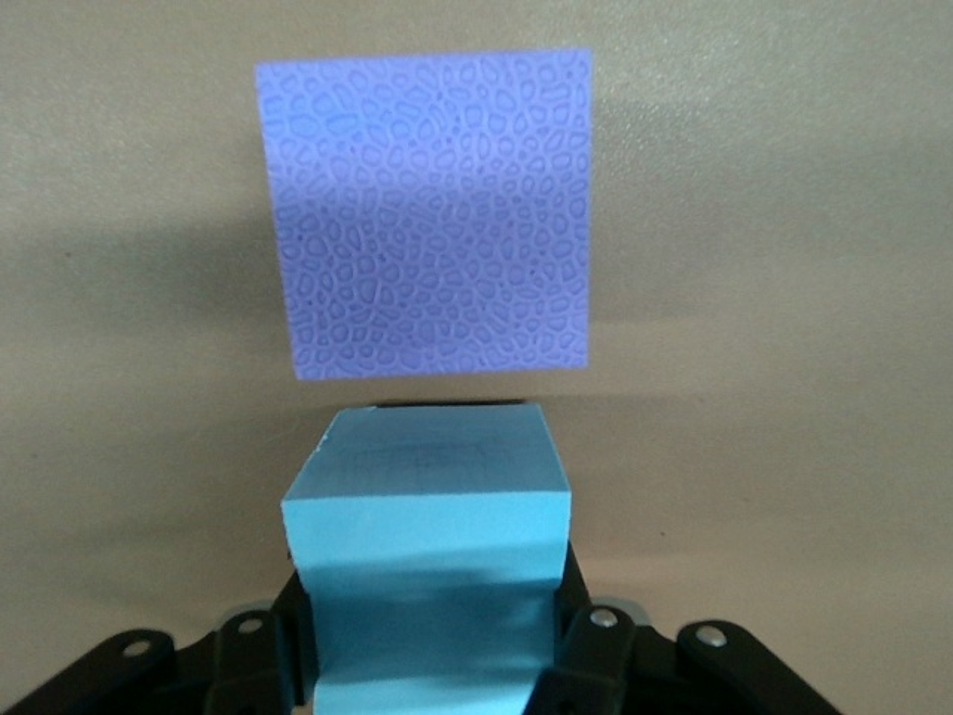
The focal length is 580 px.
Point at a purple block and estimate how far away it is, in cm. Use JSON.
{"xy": [432, 218], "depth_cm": 16.5}
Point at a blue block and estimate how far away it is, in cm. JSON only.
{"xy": [429, 559], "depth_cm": 12.8}
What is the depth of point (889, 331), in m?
0.178
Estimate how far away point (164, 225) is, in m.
0.165
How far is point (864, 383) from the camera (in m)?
0.183
